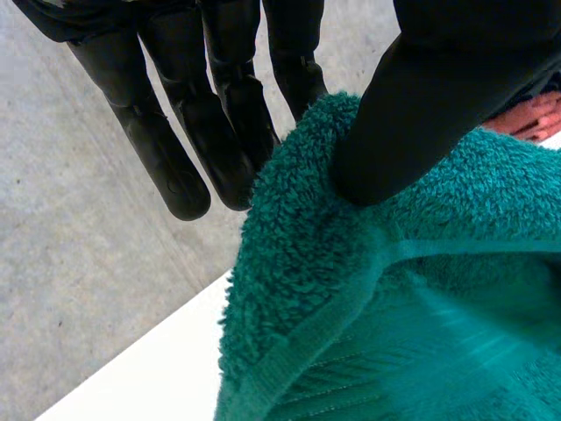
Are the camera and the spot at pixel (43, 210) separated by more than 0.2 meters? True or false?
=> true
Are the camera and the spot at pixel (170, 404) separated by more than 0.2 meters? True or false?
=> true
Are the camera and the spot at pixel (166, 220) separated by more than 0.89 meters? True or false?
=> false
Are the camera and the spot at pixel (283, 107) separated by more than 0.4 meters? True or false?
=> true
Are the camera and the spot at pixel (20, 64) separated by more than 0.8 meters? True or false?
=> false
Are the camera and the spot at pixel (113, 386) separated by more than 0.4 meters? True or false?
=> true
